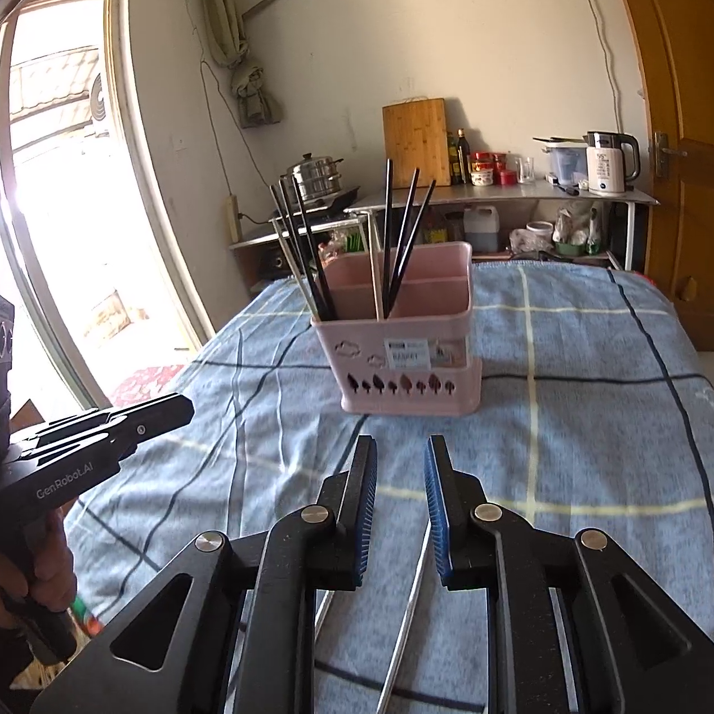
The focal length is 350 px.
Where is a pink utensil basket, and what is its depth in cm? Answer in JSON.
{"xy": [410, 361], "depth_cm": 31.3}
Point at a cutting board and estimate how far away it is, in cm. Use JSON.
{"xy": [414, 125], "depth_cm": 134.0}
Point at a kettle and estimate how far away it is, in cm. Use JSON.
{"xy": [607, 178], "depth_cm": 91.4}
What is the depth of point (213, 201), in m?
1.34
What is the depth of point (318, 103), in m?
1.40
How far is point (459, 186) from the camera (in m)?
1.39
